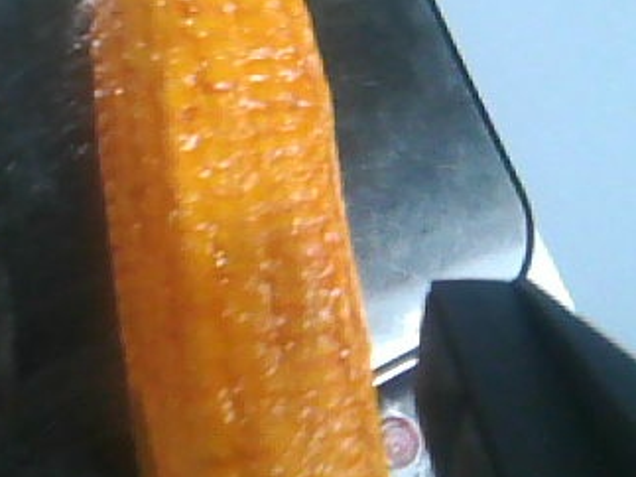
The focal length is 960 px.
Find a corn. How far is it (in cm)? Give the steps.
Position in the image: (260, 458)
Opposite edges: (110, 231), (342, 198)
Span in pixels = √((342 − 110)² + (231 − 198)²) = 234 px
Actual span ≈ 3.9 cm
Distance from the camera = focal length × actual span / span in pixels = 960 × 3.9 / 234 = 16.0 cm
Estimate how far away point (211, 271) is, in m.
0.152
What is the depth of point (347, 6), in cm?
20.7
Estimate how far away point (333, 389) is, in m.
0.155
